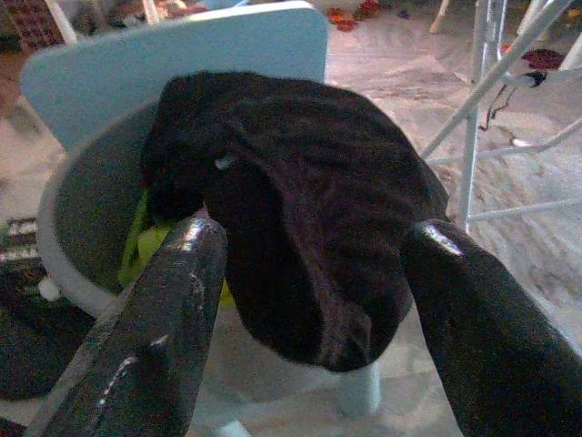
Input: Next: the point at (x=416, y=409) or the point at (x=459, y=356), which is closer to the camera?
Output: the point at (x=459, y=356)
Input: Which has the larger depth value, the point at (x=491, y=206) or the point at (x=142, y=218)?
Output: the point at (x=491, y=206)
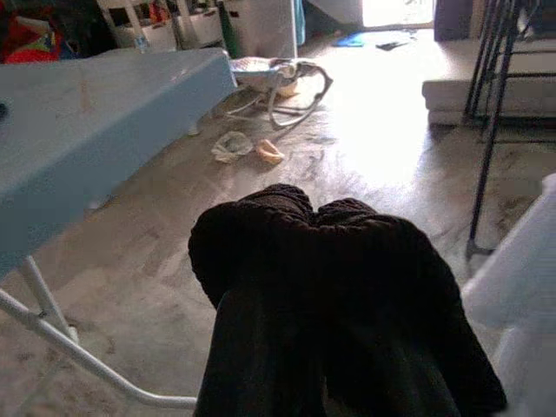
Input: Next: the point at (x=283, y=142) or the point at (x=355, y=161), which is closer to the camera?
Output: the point at (x=355, y=161)
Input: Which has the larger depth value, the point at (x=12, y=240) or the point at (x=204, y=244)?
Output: the point at (x=12, y=240)
